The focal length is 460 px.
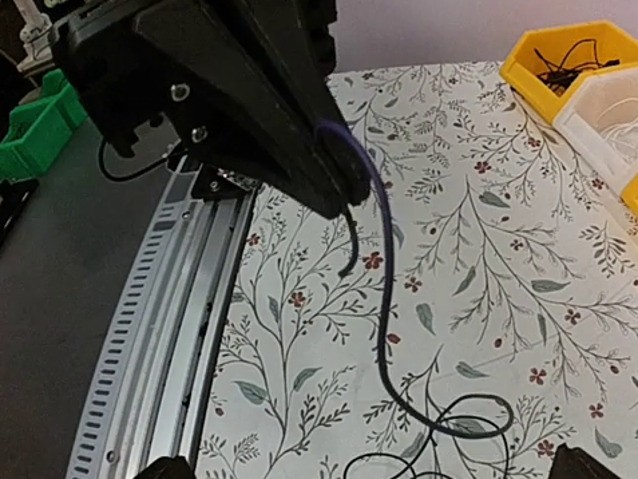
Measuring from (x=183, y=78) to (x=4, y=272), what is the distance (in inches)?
23.63

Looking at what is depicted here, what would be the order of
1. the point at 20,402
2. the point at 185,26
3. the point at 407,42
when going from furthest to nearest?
the point at 407,42
the point at 20,402
the point at 185,26

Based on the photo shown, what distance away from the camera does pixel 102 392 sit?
1.263 ft

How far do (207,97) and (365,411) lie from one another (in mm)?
275

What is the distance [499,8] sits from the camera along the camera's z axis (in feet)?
1.926

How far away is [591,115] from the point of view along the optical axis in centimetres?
42.8

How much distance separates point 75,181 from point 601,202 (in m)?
0.701

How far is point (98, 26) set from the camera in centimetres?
11.4

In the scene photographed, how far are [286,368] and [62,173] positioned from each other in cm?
54.1

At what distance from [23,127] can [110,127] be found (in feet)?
2.557

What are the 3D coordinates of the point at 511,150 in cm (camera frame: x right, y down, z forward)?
(21.1, -10.0, 46.6)

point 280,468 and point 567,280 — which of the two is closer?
point 280,468

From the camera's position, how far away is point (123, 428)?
0.356 metres

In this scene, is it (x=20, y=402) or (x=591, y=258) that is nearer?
(x=591, y=258)

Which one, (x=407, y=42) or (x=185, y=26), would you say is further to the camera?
(x=407, y=42)

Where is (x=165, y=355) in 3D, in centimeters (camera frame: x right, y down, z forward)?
(-14.4, 10.6, 40.0)

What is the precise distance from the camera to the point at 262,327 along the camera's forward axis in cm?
39.6

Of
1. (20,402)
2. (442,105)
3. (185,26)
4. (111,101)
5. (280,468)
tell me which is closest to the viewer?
(185,26)

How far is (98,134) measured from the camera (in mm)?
713

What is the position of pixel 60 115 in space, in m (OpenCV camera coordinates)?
(-0.460, -0.217, 0.702)

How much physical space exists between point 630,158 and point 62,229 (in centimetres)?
71.5

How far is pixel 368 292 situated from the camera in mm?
393

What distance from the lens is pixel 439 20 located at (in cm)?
62.2
